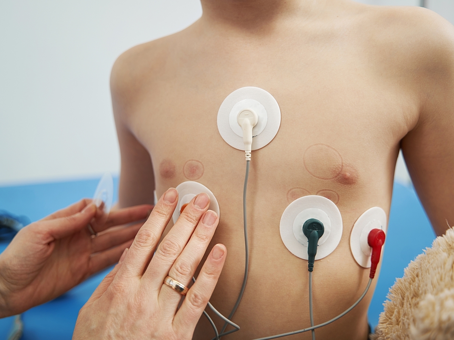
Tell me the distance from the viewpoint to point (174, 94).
Approximately 36.6 cm.
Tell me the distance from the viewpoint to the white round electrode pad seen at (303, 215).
Approximately 31.8 cm.
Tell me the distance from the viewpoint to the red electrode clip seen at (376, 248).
Approximately 31.8 cm.
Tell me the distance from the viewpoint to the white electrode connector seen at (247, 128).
Approximately 31.6 cm.
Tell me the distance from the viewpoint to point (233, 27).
Approximately 36.1 cm.
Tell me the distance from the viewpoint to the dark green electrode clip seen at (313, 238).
Approximately 30.7 cm.
